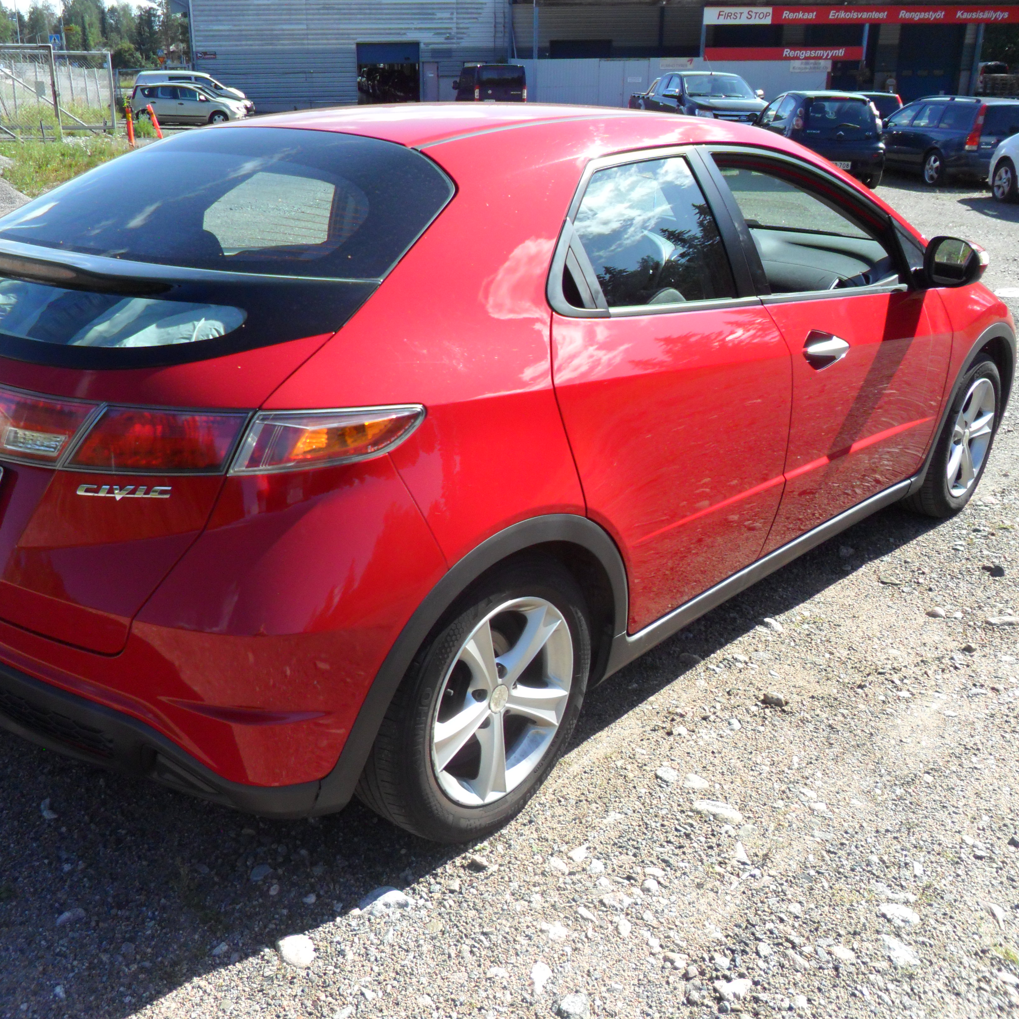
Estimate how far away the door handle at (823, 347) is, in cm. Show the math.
Edge pixels: (803, 349), (848, 349)
Real size ≈ 12.3 cm
Size in the image = 848 − 803 = 45 px
Focal length ≈ 1060 px
Distance from the camera = focal length × real size ÷ size in the image = 1060 × 12.3 ÷ 45 = 289.7 cm
